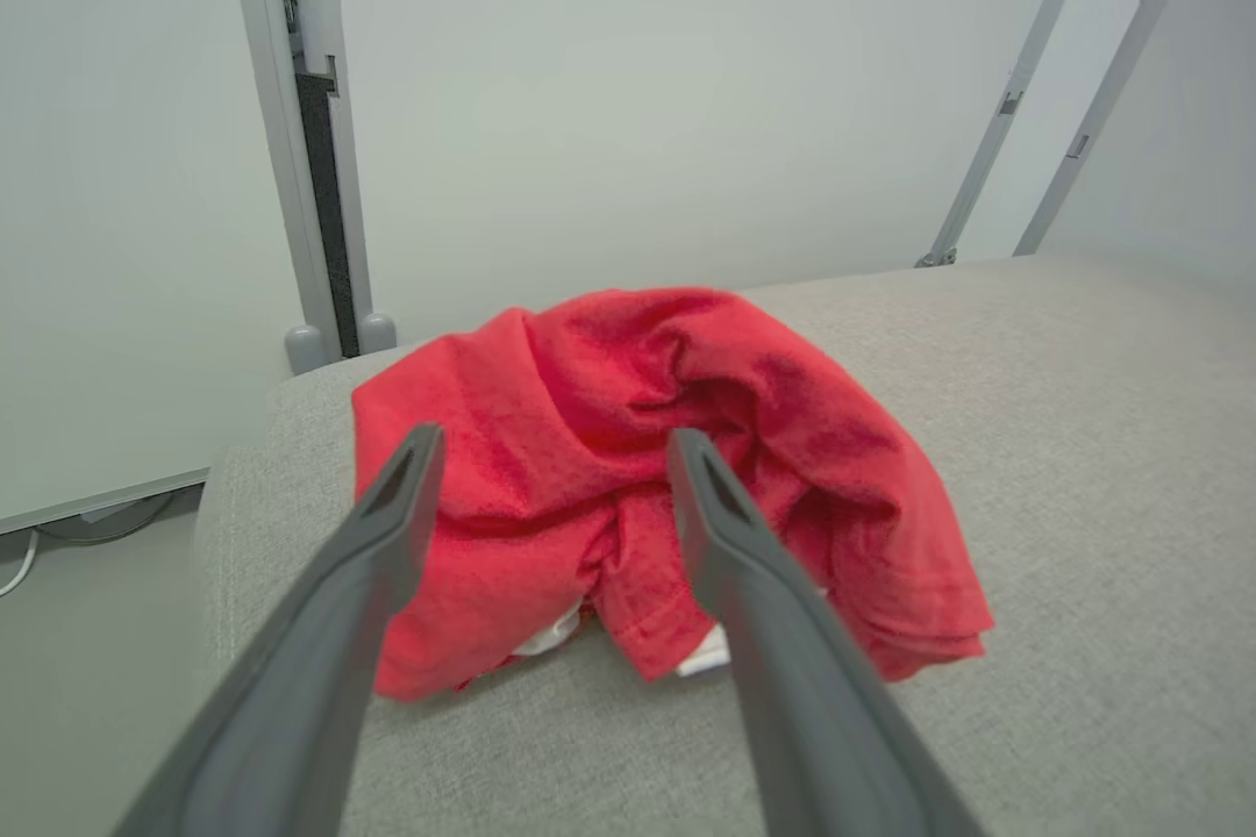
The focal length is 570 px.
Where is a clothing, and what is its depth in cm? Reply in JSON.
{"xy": [634, 371], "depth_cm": 17.7}
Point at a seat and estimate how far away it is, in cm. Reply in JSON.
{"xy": [1100, 488], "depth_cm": 28.9}
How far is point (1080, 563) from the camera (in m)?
0.25
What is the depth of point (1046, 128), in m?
0.87
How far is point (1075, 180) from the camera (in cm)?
88.2
